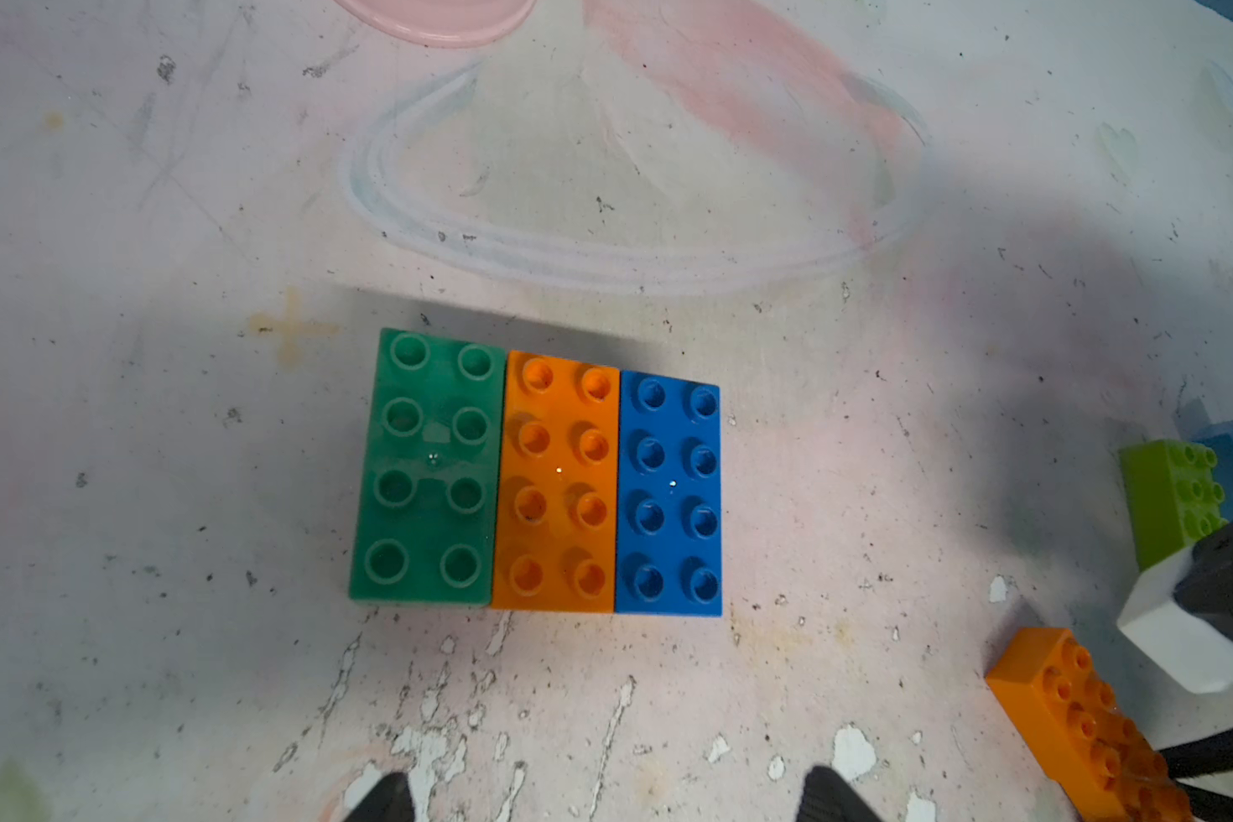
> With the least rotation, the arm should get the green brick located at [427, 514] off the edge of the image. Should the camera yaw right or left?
Right.
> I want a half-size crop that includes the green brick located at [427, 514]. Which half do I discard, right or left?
Right.
